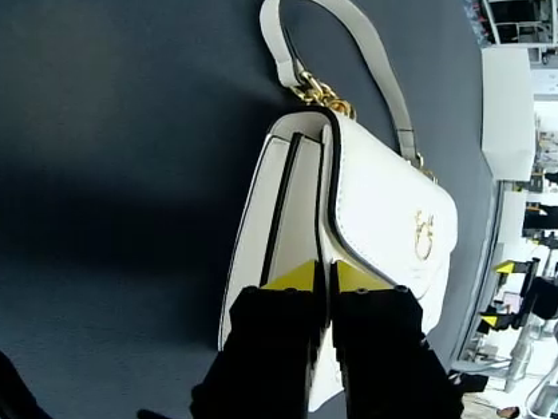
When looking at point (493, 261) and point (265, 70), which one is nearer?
point (265, 70)

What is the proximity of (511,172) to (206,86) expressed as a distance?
0.866 meters

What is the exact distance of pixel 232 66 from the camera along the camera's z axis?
0.128m

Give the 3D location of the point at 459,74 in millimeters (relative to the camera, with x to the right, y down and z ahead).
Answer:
(324, -238, 393)

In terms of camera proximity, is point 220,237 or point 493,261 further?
point 493,261

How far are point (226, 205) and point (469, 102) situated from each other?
549 mm

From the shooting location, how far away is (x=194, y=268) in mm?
136

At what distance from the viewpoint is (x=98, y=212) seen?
10.1 cm

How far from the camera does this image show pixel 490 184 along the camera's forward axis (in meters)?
0.759

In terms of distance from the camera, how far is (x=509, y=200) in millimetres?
1305

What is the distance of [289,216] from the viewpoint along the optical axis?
0.131 meters

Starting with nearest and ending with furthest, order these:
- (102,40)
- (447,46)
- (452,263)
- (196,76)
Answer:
1. (102,40)
2. (196,76)
3. (447,46)
4. (452,263)

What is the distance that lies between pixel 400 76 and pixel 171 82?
0.738ft

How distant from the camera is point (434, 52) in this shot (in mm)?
299

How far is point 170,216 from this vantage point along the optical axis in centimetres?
12.4

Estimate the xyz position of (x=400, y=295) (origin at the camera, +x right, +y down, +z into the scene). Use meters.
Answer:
(0.038, 0.029, 0.084)

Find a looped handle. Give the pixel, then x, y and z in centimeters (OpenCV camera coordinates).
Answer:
[367,39], at (6.4, -12.9, 18.0)

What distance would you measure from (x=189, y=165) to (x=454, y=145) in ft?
1.391
